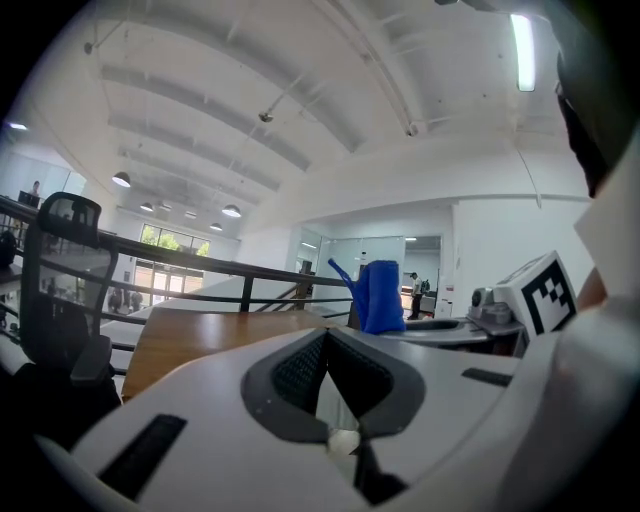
[request] From the camera, how far is the surface at column 410, row 141 in meters? Reply in plain English.
[reply] It's about 1.94 m away.
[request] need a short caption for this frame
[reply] Gripper's-eye view of a bright, open office with a high white ceiling.
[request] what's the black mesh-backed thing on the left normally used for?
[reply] Sitting on
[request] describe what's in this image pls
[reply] A fisheye wrist view shows a gripper in front of a wooden table, with a blue object, a black mesh office chair and a black-and-white marker in a bright white office with a railing.
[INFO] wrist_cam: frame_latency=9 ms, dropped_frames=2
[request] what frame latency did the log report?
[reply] The log reported a frame latency of 9 ms.
